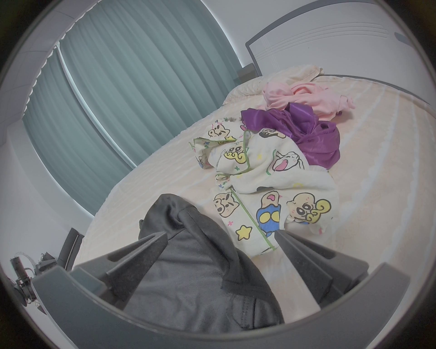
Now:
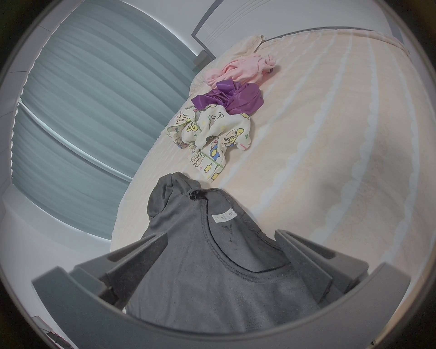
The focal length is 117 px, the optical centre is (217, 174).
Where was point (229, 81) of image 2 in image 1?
[309, 109]
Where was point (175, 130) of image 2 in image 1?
[205, 144]
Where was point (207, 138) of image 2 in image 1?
[260, 187]
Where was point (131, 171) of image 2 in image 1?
[137, 159]
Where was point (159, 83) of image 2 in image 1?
[196, 82]
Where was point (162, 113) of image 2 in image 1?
[189, 112]
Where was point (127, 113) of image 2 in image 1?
[154, 99]
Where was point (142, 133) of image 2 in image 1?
[161, 125]
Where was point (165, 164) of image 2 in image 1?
[174, 177]
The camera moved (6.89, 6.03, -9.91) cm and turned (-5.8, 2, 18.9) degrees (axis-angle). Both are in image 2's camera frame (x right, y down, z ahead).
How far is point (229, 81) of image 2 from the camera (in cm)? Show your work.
Same point in image 1: (309, 109)
Lens distortion: too large to triangulate
Depth ≈ 23.4 cm
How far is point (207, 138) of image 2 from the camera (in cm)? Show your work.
Same point in image 1: (260, 187)
Lens distortion: small
With the camera's turn undone = (260, 187) rotated by (5.8, -2, -18.9) degrees = (255, 161)
Shift in x = 255 − 207 = 48 px
Pixels from centre = 255 − 217 = 38 px
Depth = (focal length × move right − pixels from centre × move ahead) ÷ shift = (117 × 6.89 − 38 × (-9.91)) ÷ 48 = (806.13 − (-376.58)) ÷ 48 = 1182.71 ÷ 48 = 24.6 cm
